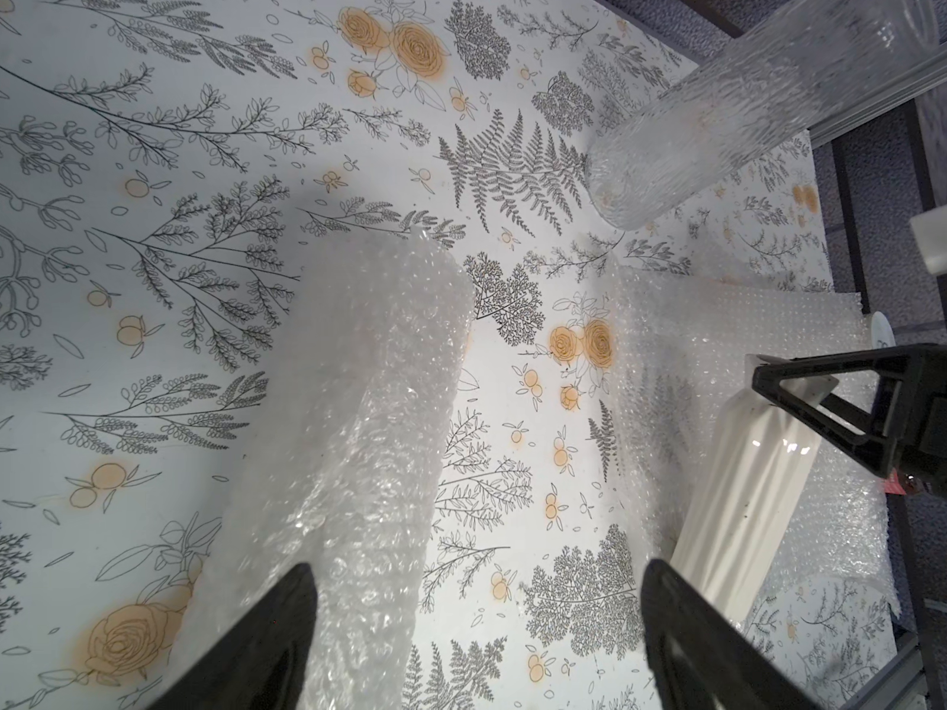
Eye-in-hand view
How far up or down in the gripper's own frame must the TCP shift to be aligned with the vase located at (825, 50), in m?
0.13 up
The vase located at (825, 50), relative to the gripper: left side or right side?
right
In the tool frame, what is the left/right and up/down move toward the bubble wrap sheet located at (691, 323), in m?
0.22 right / 0.07 down
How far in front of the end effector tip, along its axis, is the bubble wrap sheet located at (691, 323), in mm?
311
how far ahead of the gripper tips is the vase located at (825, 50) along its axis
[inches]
8
